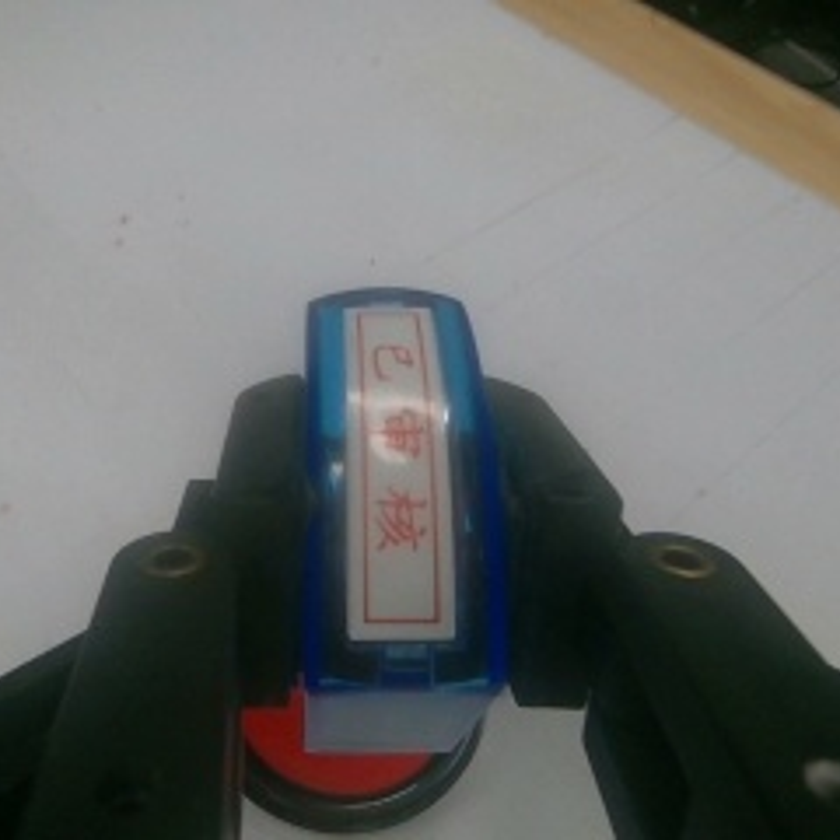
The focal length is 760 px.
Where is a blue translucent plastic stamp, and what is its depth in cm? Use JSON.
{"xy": [407, 551], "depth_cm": 8.5}
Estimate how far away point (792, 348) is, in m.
0.258
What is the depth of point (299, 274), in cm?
27.0
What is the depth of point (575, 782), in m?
0.179
